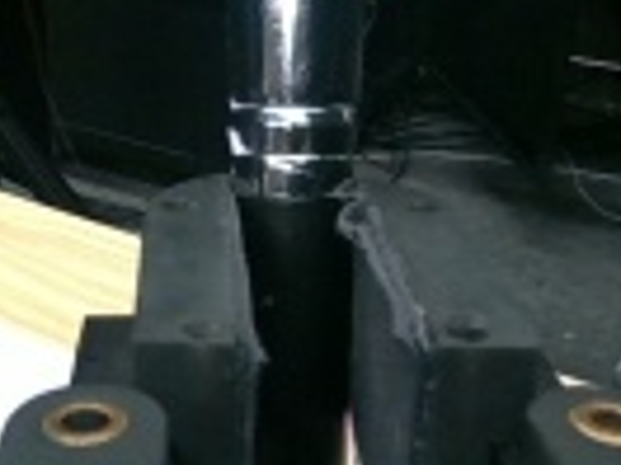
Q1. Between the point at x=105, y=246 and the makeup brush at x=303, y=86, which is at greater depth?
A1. That's the point at x=105, y=246.

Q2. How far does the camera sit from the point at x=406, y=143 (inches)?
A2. Somewhere near 80.4 inches.

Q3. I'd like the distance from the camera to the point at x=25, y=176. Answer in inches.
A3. 58.4 inches from the camera.

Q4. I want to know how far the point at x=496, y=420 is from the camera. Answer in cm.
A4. That's 7.4 centimetres.

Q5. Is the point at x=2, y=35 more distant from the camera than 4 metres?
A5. No.

